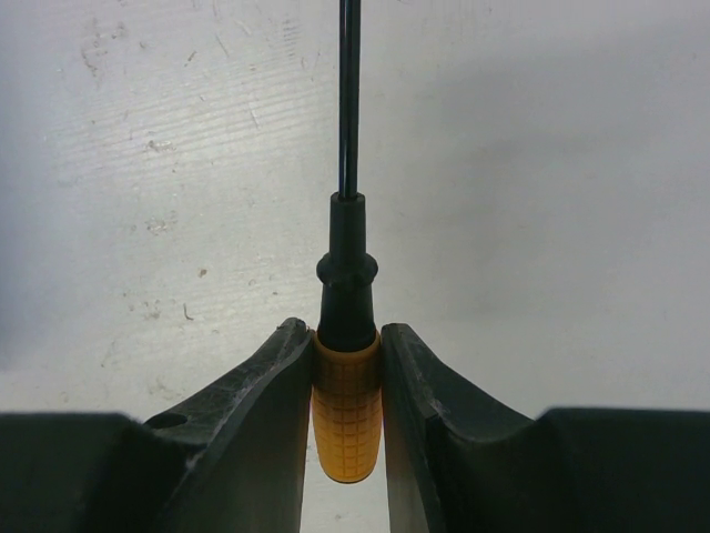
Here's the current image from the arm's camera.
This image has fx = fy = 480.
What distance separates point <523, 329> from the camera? around 0.289 m
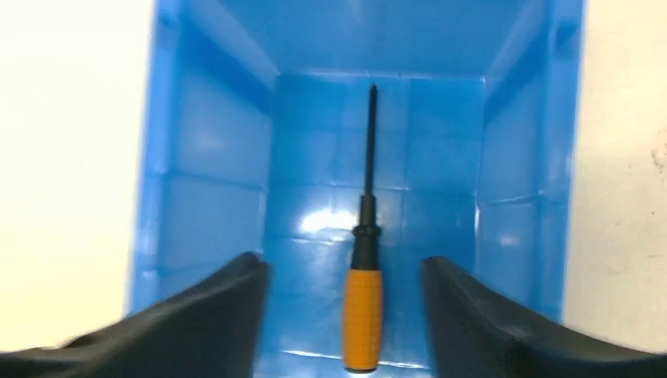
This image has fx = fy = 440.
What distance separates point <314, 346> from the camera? around 0.257 m
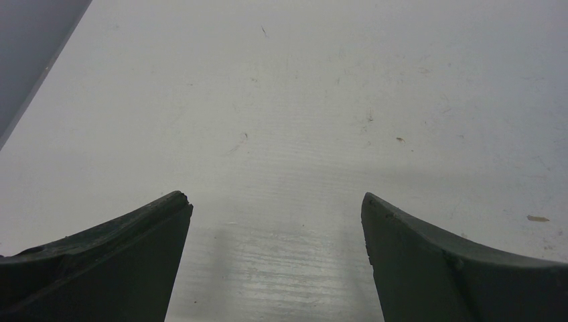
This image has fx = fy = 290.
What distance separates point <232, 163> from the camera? around 0.211 m
